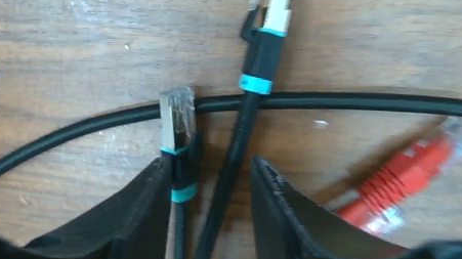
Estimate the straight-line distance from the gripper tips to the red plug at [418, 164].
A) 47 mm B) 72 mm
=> B)
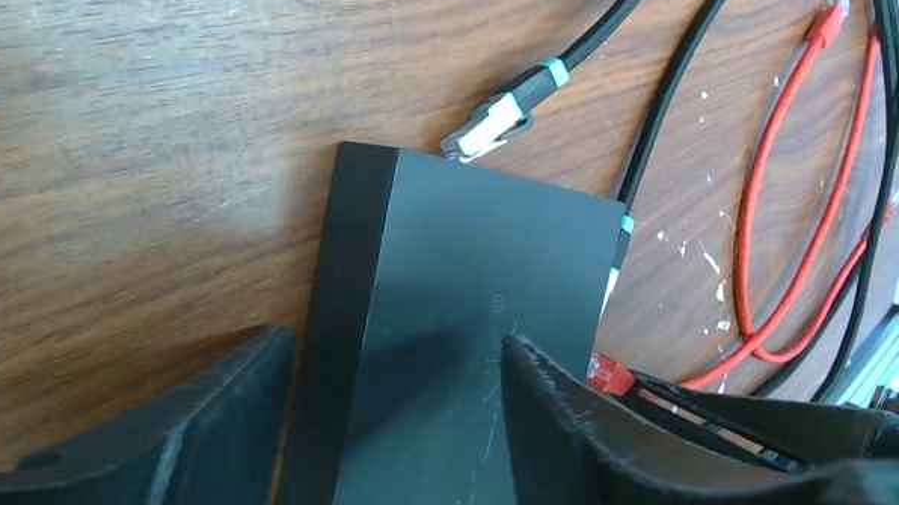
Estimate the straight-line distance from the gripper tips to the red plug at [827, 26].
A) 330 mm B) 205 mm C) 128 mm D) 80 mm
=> A)
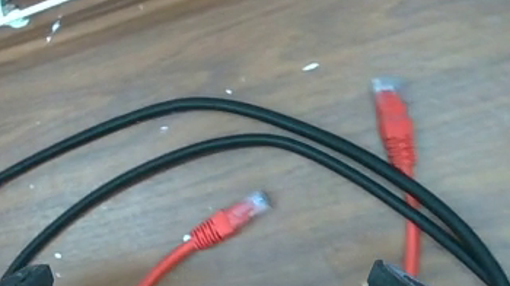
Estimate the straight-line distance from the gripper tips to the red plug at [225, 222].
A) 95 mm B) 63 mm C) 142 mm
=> C)
